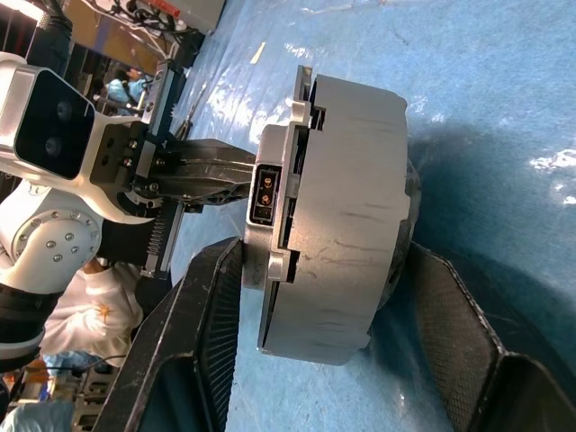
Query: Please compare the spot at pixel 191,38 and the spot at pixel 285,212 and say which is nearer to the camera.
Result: The spot at pixel 285,212.
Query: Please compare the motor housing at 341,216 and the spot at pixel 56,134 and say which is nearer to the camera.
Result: The motor housing at 341,216.
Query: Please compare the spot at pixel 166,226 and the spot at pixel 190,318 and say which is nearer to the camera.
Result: The spot at pixel 190,318.
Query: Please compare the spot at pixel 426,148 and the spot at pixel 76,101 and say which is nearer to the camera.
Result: The spot at pixel 426,148.
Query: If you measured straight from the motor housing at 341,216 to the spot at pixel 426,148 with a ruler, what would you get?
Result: 6.5 cm.
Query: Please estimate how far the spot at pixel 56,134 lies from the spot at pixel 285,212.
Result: 13.0 cm.
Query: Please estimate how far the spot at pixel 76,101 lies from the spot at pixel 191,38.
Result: 68.4 cm.
